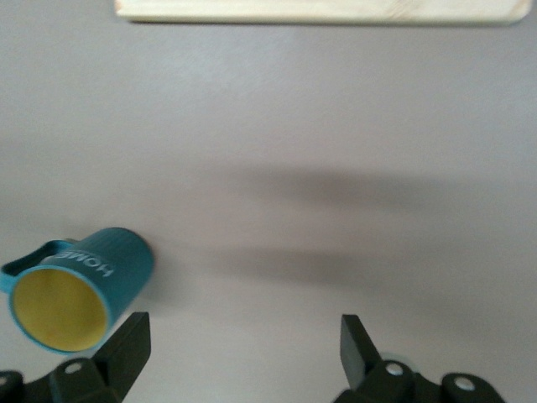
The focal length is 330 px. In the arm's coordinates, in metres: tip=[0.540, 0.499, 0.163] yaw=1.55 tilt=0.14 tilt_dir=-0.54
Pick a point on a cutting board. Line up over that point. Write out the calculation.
Cutting board: at (221, 14)
Spot straight below the gripper: (269, 222)
Gap right in the image: about -0.038 m
Gap up in the image: about 0.186 m
Image right, in the arm's axes = (cos(yaw), sin(yaw)) = (cos(1.55), sin(1.55)) = (0.021, 1.000)
Image up, in the arm's axes = (-sin(yaw), cos(yaw)) = (-1.000, 0.021)
Move = gap right * image right + gap up * image up = -0.038 * (0.021, 1.000) + 0.186 * (-1.000, 0.021) = (-0.187, -0.034) m
Goal = tip + move = (0.540, 0.499) + (-0.187, -0.034) = (0.353, 0.465) m
Length of the move = sqrt((-0.187)^2 + (-0.034)^2) = 0.190 m
Lined up before the move (within 0.02 m)? 0.190 >= 0.02, so no
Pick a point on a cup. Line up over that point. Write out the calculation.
Cup: at (71, 289)
Spot straight below the gripper: (269, 222)
Gap right in the image: about -0.181 m
Gap up in the image: about -0.049 m
Image right, in the arm's axes = (cos(yaw), sin(yaw)) = (cos(1.55), sin(1.55)) = (0.021, 1.000)
Image up, in the arm's axes = (-sin(yaw), cos(yaw)) = (-1.000, 0.021)
Move = gap right * image right + gap up * image up = -0.181 * (0.021, 1.000) + (-0.049) * (-1.000, 0.021) = (0.045, -0.182) m
Goal = tip + move = (0.540, 0.499) + (0.045, -0.182) = (0.585, 0.317) m
Length of the move = sqrt(0.045^2 + (-0.182)^2) = 0.187 m
Lined up before the move (within 0.02 m)? 0.187 >= 0.02, so no
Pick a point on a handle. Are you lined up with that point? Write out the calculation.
Handle: at (12, 269)
Spot straight below the gripper: (269, 222)
Gap right in the image: about -0.222 m
Gap up in the image: about -0.024 m
Image right, in the arm's axes = (cos(yaw), sin(yaw)) = (cos(1.55), sin(1.55)) = (0.021, 1.000)
Image up, in the arm's axes = (-sin(yaw), cos(yaw)) = (-1.000, 0.021)
Move = gap right * image right + gap up * image up = -0.222 * (0.021, 1.000) + (-0.024) * (-1.000, 0.021) = (0.019, -0.223) m
Goal = tip + move = (0.540, 0.499) + (0.019, -0.223) = (0.559, 0.276) m
Length of the move = sqrt(0.019^2 + (-0.223)^2) = 0.224 m
Lined up (within 0.02 m)? 0.224 >= 0.02, so no
